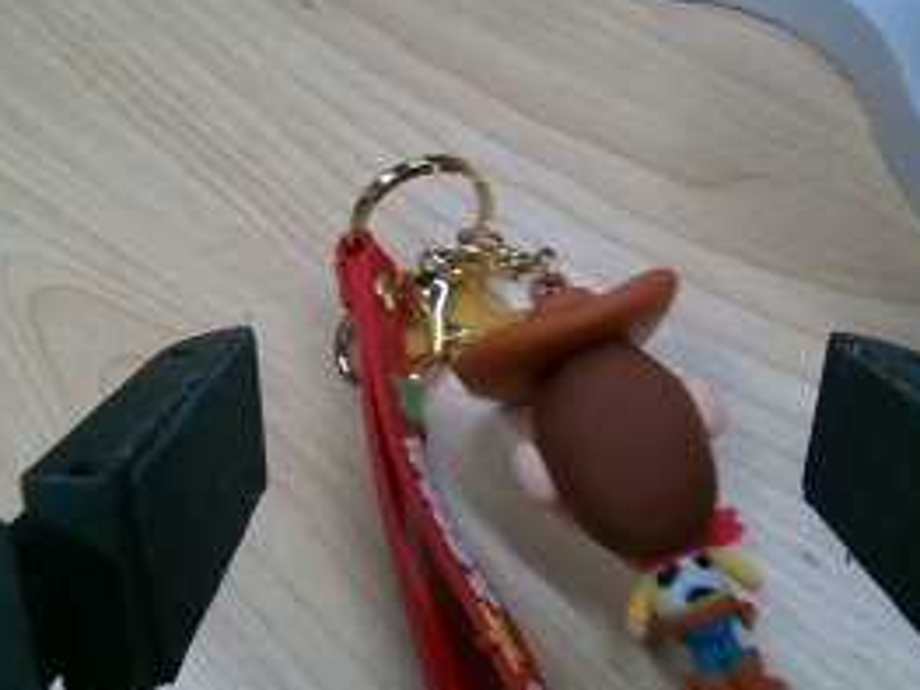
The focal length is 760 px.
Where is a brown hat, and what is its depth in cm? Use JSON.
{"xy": [575, 320], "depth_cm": 10.4}
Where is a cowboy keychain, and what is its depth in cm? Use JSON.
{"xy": [613, 464], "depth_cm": 11.4}
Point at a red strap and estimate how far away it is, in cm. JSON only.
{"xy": [484, 681], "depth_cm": 11.9}
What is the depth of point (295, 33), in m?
0.21
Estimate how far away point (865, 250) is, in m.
0.16
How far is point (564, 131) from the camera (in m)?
0.18
